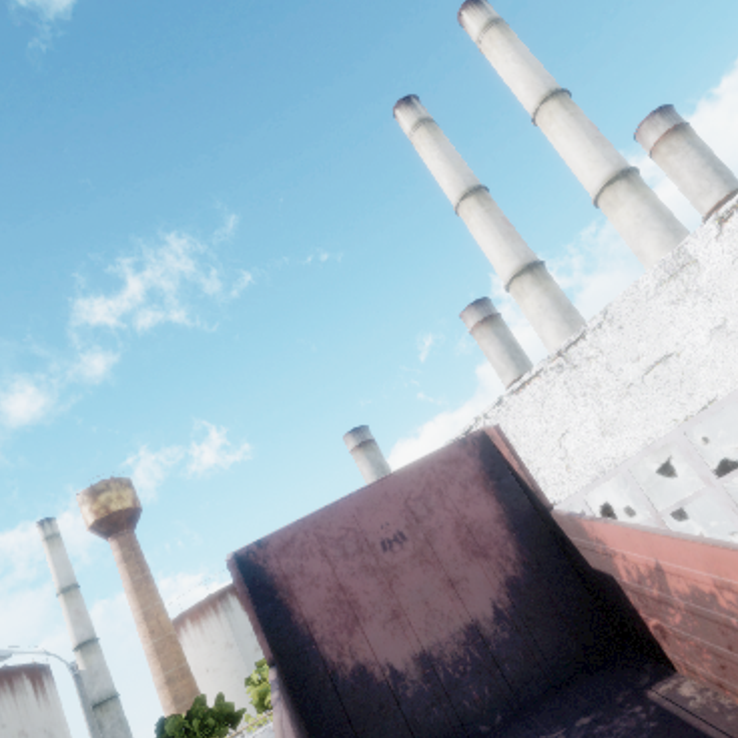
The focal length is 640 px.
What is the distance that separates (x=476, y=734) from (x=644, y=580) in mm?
2091

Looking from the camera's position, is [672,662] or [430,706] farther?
[430,706]

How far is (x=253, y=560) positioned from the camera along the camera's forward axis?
6465 millimetres

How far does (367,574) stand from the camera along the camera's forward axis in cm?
637

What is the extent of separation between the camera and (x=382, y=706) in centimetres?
579

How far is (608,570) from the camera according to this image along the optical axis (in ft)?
18.4

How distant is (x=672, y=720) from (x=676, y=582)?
1.06 metres

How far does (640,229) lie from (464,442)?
91.9 feet

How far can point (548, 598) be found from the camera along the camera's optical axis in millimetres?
6215

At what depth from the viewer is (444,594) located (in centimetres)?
625

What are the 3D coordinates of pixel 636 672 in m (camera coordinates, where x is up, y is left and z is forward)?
(-2.67, -2.35, 5.44)

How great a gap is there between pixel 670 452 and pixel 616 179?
13815 mm

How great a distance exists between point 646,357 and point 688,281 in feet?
5.46

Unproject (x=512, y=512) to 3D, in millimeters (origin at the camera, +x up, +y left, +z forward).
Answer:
(-1520, -1525, 6645)

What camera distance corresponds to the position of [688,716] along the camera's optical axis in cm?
462

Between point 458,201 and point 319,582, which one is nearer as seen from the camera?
point 319,582

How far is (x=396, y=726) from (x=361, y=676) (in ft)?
1.70

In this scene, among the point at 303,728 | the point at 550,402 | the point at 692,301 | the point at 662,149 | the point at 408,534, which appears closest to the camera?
the point at 303,728

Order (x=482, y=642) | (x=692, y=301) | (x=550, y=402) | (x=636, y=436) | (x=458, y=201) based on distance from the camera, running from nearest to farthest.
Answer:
1. (x=482, y=642)
2. (x=692, y=301)
3. (x=636, y=436)
4. (x=550, y=402)
5. (x=458, y=201)

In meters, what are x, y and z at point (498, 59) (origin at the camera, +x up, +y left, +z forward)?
(17.49, -7.44, 36.38)

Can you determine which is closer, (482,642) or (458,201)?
(482,642)

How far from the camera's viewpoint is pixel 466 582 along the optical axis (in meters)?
6.31

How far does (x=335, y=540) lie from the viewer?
654cm
